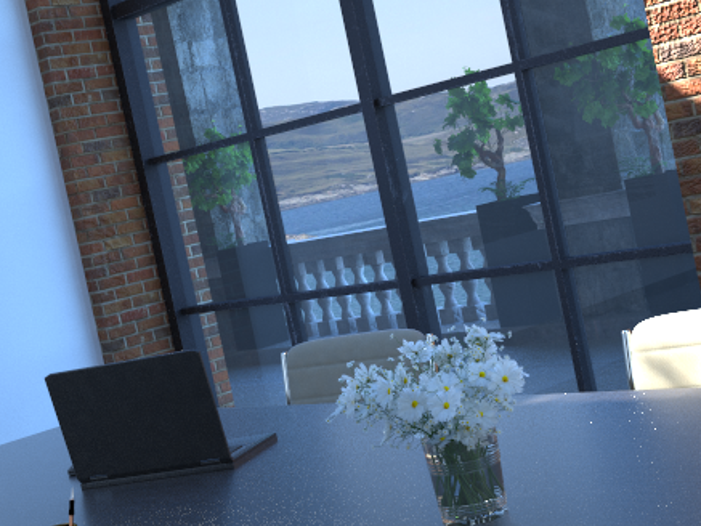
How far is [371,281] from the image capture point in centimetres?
673

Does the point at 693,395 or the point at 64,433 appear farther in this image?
the point at 64,433

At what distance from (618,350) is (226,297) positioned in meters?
2.46

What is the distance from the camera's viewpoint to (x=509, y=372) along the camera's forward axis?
214cm

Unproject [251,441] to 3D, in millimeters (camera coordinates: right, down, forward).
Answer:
(-232, 416, 3310)

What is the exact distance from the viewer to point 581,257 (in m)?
5.79

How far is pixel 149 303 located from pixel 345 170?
160 centimetres

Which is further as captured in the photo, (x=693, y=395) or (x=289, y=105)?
(x=289, y=105)

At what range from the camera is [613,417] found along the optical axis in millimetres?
2829

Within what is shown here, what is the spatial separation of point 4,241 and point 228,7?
165 centimetres

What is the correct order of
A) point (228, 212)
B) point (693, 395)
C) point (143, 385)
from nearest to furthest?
point (693, 395), point (143, 385), point (228, 212)

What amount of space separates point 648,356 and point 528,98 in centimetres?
268

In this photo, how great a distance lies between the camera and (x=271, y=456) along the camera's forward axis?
125 inches

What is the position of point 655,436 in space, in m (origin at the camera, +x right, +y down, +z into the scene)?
(0.55, 0.32, 2.58)

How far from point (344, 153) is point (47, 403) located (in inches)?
81.4

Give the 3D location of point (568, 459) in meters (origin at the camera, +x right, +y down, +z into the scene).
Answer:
(0.39, 0.35, 2.55)

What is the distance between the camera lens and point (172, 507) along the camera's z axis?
285 cm

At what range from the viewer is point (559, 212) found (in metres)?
5.87

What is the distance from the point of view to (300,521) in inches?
98.4

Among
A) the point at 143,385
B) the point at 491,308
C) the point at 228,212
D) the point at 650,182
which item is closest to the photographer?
the point at 143,385

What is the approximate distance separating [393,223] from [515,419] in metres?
3.48

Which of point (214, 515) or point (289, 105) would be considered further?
point (289, 105)

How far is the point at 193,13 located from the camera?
286 inches
